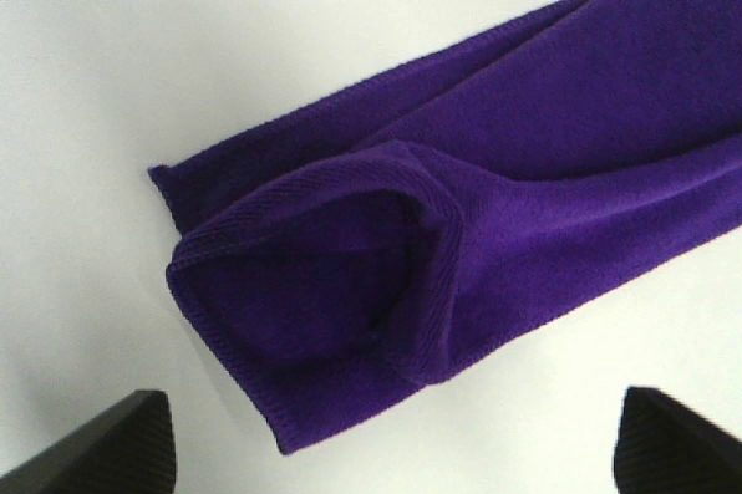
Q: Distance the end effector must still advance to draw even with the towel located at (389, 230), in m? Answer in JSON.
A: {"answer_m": 0.097}
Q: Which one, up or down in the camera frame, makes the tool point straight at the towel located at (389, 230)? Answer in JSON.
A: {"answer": "up"}
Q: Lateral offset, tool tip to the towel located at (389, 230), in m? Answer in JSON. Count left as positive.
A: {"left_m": 0.001}
